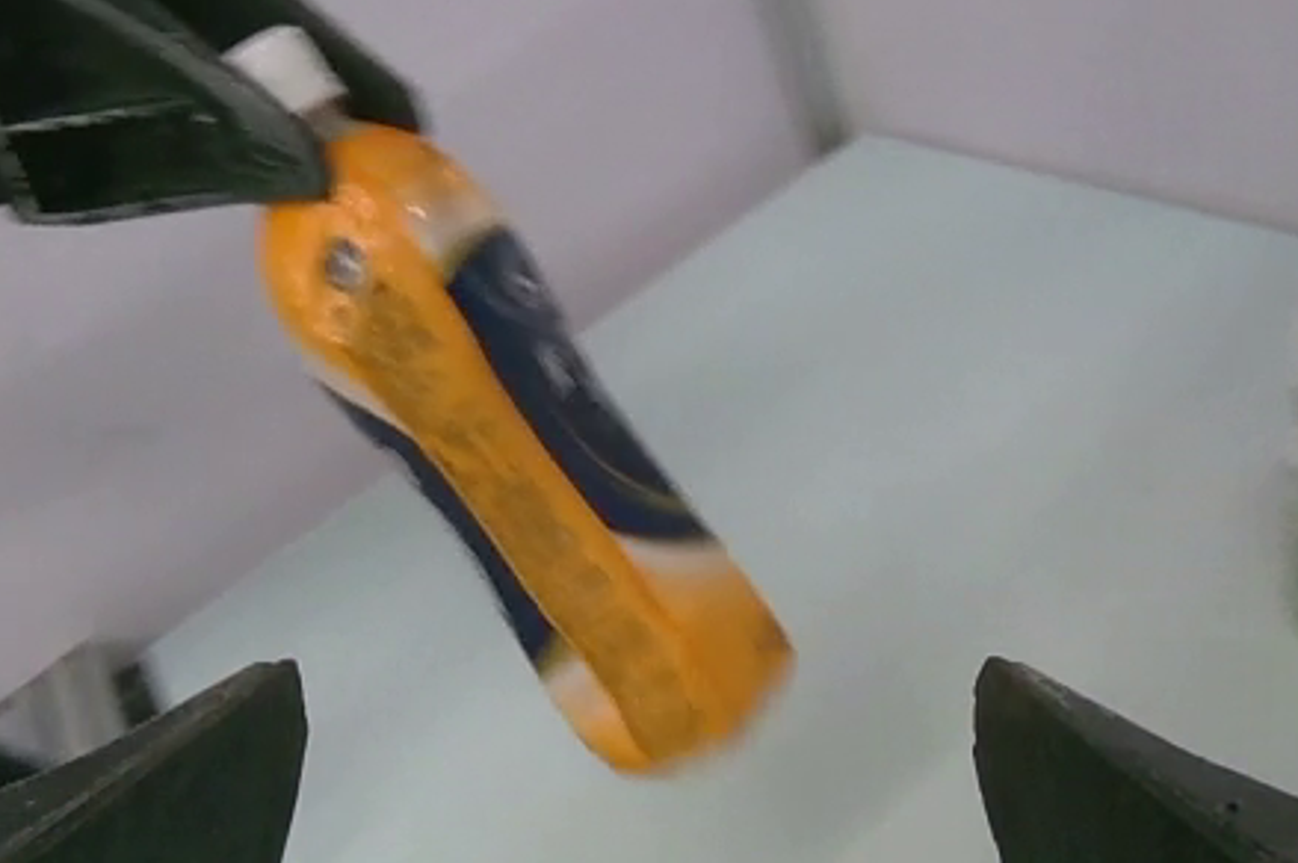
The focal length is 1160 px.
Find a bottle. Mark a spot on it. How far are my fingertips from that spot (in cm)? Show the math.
Where the fingertips would meet: pixel (636, 681), depth ≈ 14.9 cm
Bottle: pixel (412, 299), depth ≈ 27.4 cm
Forward = object depth - fingertip depth = 27.4 - 14.9 = 12.5 cm
Right of the fingertips ≈ -5.4 cm
Down from the fingertips ≈ -7.6 cm
Straight-line distance = √(forward² + right² + down²) = √(12.5² + (-5.4)² + (-7.6)²) = 15.6 cm
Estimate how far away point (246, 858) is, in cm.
12.8
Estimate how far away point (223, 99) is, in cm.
26.4
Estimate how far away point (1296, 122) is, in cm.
63.4
